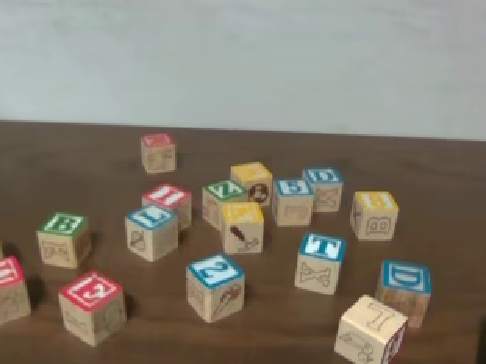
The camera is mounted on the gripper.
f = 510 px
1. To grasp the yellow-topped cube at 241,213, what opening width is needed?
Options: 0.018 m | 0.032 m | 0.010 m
0.032 m
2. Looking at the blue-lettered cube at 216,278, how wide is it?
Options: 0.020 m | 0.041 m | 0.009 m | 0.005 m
0.041 m
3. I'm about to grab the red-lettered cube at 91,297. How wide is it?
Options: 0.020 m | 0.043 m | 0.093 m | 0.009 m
0.043 m
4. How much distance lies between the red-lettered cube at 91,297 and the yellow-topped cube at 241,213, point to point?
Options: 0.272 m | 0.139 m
0.139 m
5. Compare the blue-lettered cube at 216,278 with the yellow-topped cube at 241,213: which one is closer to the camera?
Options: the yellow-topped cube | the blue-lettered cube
the blue-lettered cube
